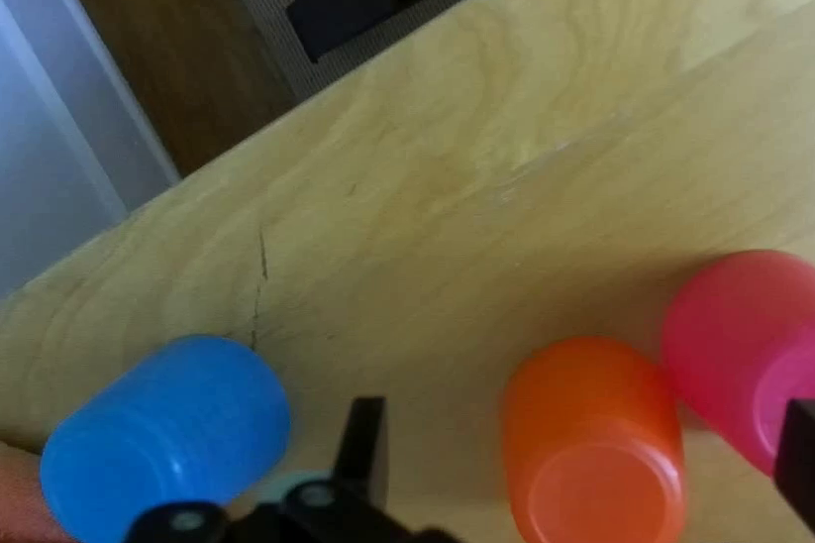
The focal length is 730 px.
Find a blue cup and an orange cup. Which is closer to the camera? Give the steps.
Blue cup: at (175, 438), depth ≈ 26.0 cm
Orange cup: at (593, 450), depth ≈ 23.0 cm
Comparison: 23.0 < 26.0
Answer: orange cup
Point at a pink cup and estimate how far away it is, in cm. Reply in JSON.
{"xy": [774, 339], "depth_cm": 21.7}
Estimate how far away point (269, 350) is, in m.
0.328
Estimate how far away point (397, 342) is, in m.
0.319
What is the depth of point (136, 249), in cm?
32.5
